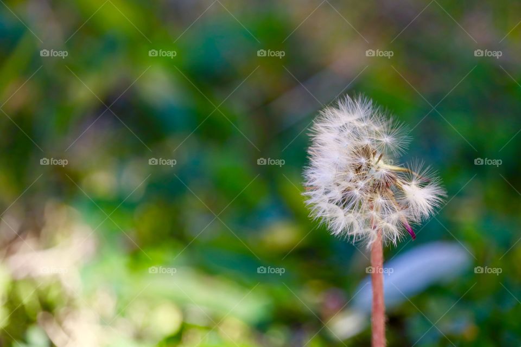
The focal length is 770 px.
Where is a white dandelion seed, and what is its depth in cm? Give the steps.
Location: (366, 174)
Opposite edges: (324, 109), (412, 237)
Apparent size = sqrt((412 - 324)**2 + (237 - 109)**2) = 155 px
Real size ~ 4.0 cm
Depth = focal length * real size / apparent size = 770 * 4.0 / 155 = 19.9 cm
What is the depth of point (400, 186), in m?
0.19
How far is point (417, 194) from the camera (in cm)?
19.5
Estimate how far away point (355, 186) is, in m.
0.19
